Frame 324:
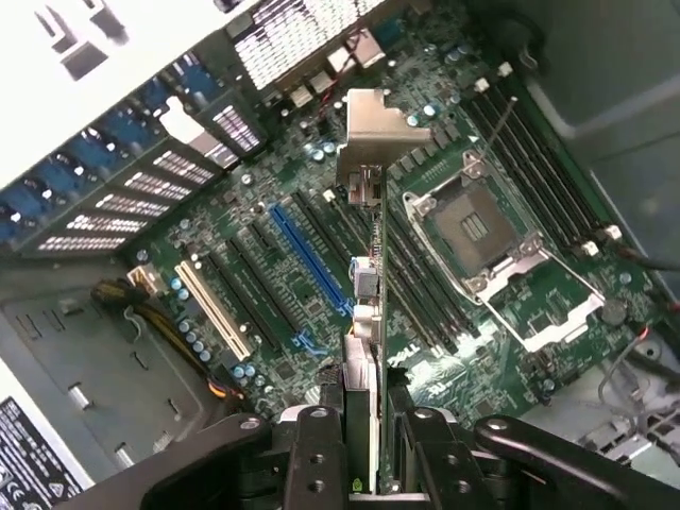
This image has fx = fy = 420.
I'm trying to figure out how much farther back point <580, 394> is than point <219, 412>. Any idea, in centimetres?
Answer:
6.3
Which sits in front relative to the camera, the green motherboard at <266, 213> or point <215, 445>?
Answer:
point <215, 445>
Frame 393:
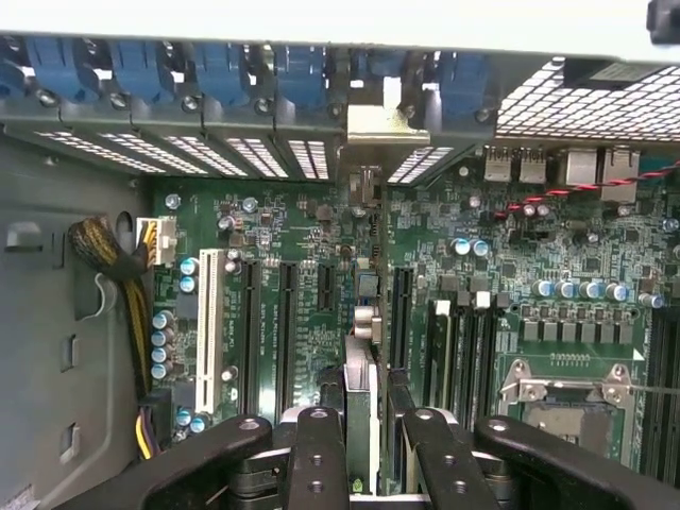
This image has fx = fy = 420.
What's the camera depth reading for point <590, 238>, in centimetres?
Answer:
21.5
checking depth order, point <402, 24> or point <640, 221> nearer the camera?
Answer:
point <402, 24>
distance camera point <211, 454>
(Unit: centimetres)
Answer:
8.8
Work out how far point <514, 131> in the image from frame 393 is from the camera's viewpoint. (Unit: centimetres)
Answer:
18.3
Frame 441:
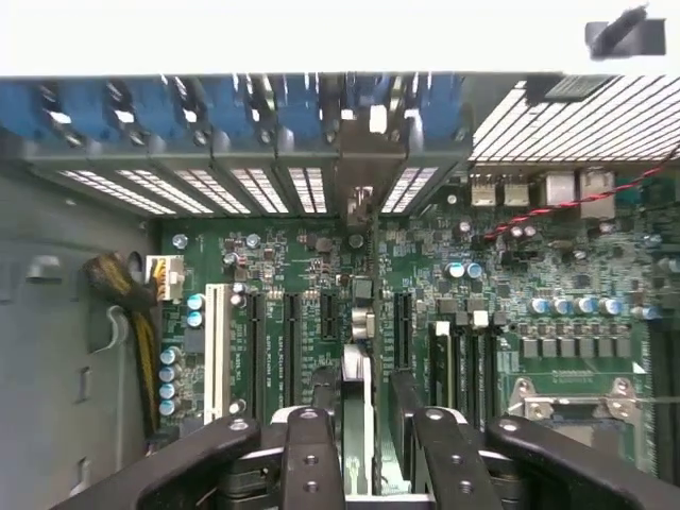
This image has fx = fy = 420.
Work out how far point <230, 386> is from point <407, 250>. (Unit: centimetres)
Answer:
12.5
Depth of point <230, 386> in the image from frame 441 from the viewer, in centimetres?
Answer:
23.0
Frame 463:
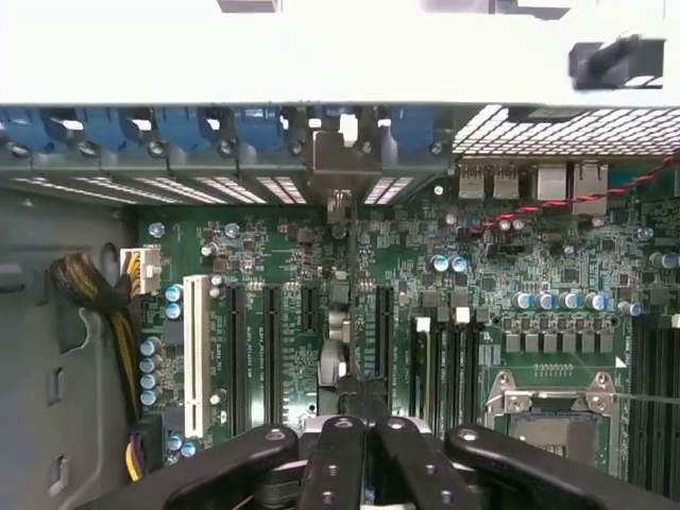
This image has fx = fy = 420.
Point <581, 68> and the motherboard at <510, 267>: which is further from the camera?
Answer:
motherboard at <510, 267>
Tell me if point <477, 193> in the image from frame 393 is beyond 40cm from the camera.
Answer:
no
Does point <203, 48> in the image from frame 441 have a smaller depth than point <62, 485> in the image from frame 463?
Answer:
yes
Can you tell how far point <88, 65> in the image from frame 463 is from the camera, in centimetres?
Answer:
7.9
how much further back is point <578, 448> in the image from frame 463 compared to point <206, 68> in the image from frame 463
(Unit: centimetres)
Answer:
15.3
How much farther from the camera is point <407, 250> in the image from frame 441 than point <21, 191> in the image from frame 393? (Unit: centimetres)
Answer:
9.8
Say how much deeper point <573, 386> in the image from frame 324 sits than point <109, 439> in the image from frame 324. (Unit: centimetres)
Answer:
11.8
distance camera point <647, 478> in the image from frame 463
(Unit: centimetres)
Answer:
23.4
